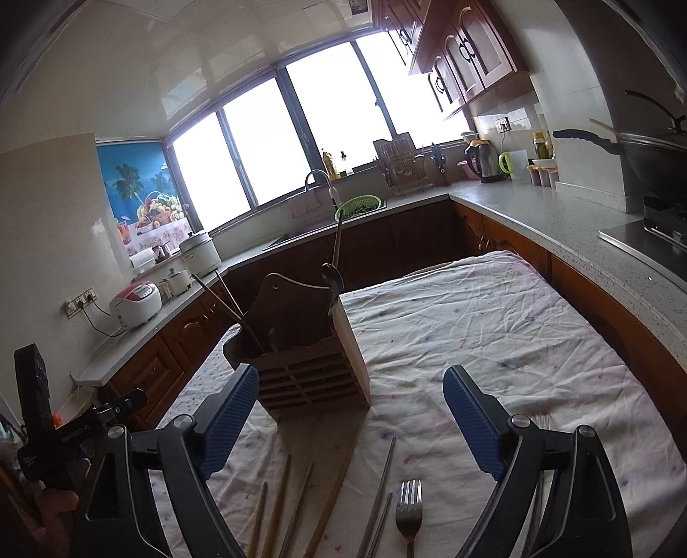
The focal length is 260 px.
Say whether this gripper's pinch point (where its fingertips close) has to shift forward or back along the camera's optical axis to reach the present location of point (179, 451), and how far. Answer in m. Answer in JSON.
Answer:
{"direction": "back", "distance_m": 0.075}

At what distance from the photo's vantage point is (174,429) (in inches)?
2.48

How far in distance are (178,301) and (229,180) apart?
54.53 inches

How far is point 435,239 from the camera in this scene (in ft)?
4.473

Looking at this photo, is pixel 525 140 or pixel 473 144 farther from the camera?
pixel 473 144

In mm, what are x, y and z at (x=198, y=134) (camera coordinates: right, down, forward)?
(-1447, -1540, 1892)

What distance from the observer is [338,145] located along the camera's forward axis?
1878mm

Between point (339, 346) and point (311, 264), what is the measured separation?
50.82 inches

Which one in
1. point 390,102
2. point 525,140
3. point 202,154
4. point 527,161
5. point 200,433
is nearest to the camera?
point 200,433

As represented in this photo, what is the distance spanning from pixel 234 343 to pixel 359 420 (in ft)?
0.604

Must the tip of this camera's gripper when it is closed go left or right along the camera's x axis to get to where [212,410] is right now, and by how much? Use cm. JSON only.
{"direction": "left", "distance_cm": 4.9}

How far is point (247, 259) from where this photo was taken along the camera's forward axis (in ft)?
5.142

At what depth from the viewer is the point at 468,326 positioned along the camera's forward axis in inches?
15.06

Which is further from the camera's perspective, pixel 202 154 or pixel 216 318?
pixel 202 154

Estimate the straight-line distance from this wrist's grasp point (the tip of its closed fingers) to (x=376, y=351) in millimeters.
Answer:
294

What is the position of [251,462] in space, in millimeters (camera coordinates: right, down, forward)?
(-127, 219, 277)

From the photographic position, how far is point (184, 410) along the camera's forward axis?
42.4cm

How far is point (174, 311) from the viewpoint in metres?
1.123

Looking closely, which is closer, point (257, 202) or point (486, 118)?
point (486, 118)

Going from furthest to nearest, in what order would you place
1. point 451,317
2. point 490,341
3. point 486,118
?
point 486,118 → point 451,317 → point 490,341

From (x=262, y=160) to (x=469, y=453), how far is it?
2398 mm

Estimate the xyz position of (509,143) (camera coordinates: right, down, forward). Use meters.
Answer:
(0.995, -0.936, 1.216)

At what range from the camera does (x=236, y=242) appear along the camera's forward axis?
2180 mm

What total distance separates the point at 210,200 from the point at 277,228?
849 millimetres

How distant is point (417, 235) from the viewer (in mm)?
1374

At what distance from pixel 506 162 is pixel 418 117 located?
1.060 meters

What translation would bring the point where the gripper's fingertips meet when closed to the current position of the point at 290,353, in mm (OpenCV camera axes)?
(-66, 29, 154)
